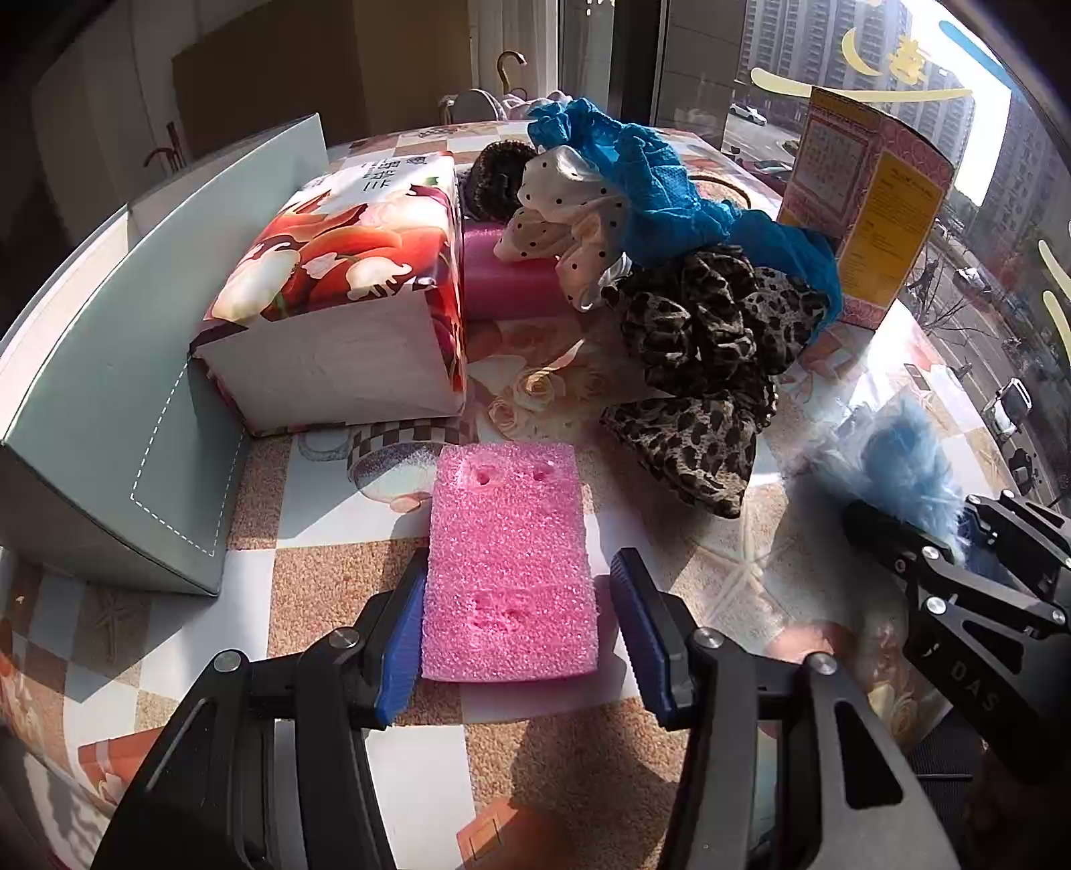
### Suppose the floral tissue pack leans over sideways onto the polka-dot scrunchie. Which side of the floral tissue pack should be propped, left or right, camera's view?
(A) right
(B) left
(A) right

### If the photo were rotated a quarter turn clockwise, would the floral tissue pack end up nearer the bottom or top?
(A) bottom
(B) top
(B) top

### If a banner gradually covered the image from the bottom up, which of the pink sponge or the floral tissue pack would be hidden first?
(A) the floral tissue pack
(B) the pink sponge
(B) the pink sponge

